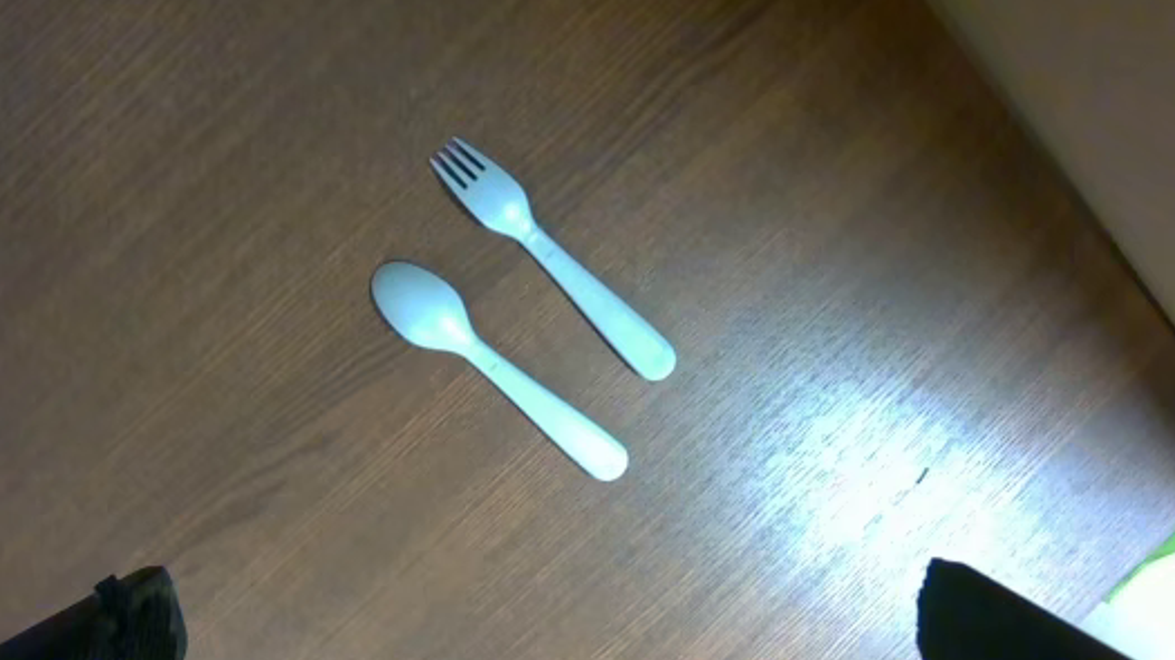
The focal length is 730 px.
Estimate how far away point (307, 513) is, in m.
0.365
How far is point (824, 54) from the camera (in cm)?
37.3
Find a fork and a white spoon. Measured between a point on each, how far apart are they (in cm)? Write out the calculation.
Fork: at (475, 177), depth ≈ 35.3 cm
White spoon: at (419, 303), depth ≈ 35.3 cm
Difference in the image plane ≈ 6.7 cm
Depth difference = 35.3 - 35.3 = 0.0 cm
Distance = √(difference in the image plane² + depth difference²) = √(6.7² + 0.0²) = 6.7 cm
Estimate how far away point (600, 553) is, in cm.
38.5
